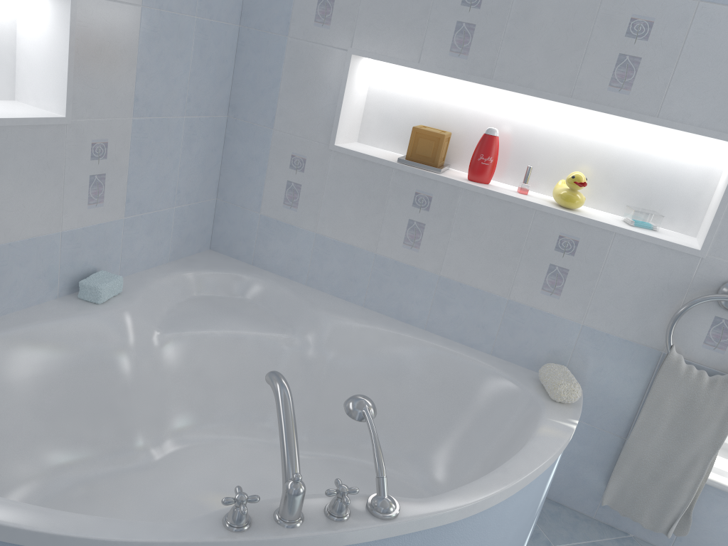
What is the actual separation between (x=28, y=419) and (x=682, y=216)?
2.08m

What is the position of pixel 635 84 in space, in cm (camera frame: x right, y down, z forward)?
(79, -55, 185)

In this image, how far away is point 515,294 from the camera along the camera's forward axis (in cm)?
214

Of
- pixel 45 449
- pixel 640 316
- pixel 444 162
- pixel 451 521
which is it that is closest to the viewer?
pixel 451 521

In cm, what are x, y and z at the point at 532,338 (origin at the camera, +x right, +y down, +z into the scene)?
(57, 22, 215)

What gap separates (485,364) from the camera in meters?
2.16

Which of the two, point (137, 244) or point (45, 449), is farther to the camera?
point (137, 244)

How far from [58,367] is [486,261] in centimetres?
138

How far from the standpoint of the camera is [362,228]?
2.32 metres

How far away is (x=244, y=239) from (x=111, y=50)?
0.91 m

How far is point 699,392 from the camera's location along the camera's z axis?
191 cm

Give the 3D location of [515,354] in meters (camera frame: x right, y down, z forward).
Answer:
(0.53, 0.28, 2.19)

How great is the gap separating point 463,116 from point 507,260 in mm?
552

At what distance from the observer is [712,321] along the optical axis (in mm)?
1911

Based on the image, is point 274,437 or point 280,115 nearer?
point 274,437

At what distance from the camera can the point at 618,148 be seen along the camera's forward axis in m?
2.08

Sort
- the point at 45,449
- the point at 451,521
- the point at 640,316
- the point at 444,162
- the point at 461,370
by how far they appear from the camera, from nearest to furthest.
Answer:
the point at 451,521 < the point at 45,449 < the point at 640,316 < the point at 461,370 < the point at 444,162

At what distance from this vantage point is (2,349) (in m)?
1.70

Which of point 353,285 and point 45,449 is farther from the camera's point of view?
point 353,285

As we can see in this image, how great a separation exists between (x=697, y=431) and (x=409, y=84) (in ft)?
4.94

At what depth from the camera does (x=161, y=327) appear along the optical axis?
209cm

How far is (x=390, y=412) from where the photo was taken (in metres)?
2.23

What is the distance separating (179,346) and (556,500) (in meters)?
1.43
